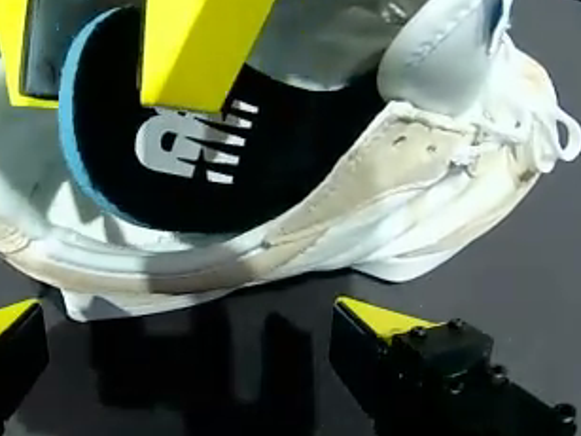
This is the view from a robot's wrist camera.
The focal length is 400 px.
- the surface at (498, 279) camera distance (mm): 213
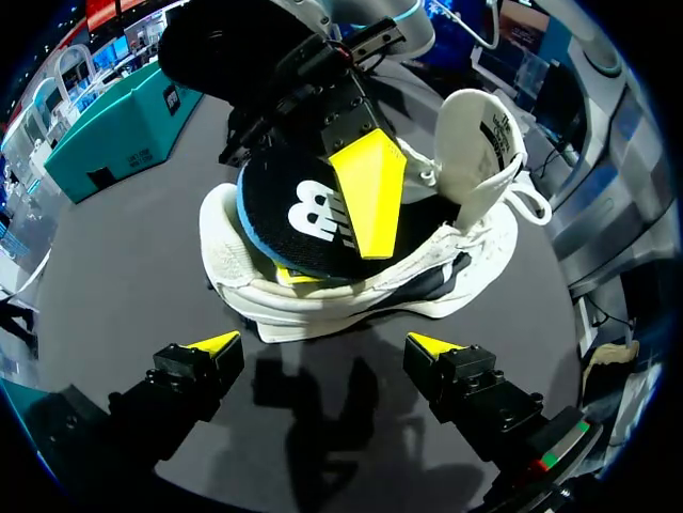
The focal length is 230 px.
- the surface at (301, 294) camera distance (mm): 107
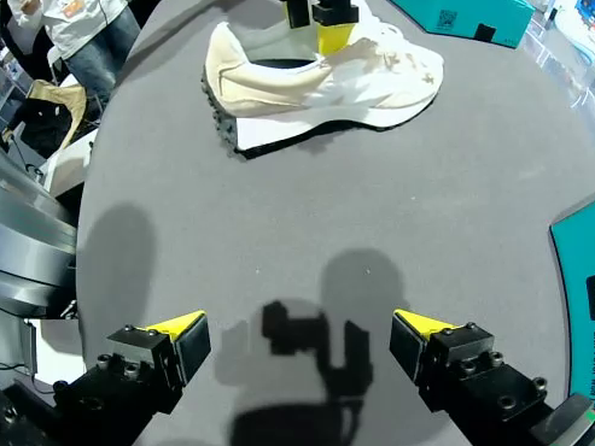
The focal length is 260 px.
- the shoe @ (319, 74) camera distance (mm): 197
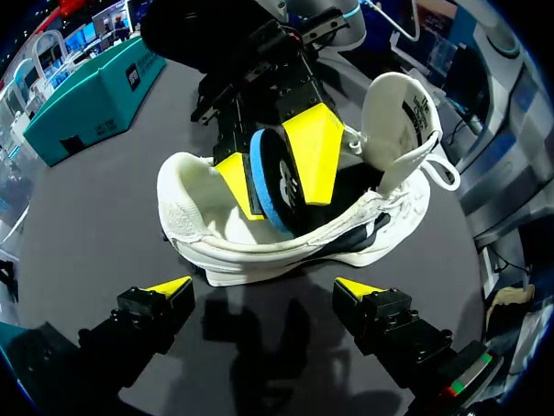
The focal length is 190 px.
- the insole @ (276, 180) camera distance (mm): 99
